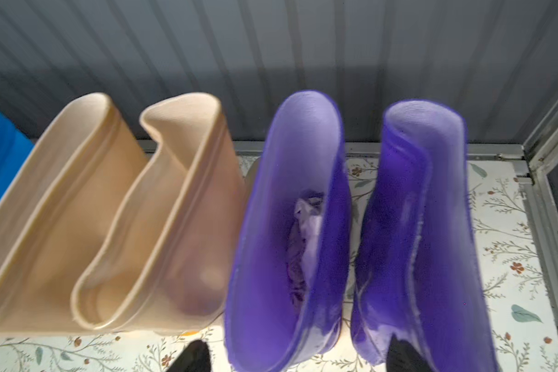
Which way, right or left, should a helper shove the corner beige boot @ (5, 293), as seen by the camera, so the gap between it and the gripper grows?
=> left
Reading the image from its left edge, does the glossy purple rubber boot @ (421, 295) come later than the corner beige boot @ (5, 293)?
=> yes
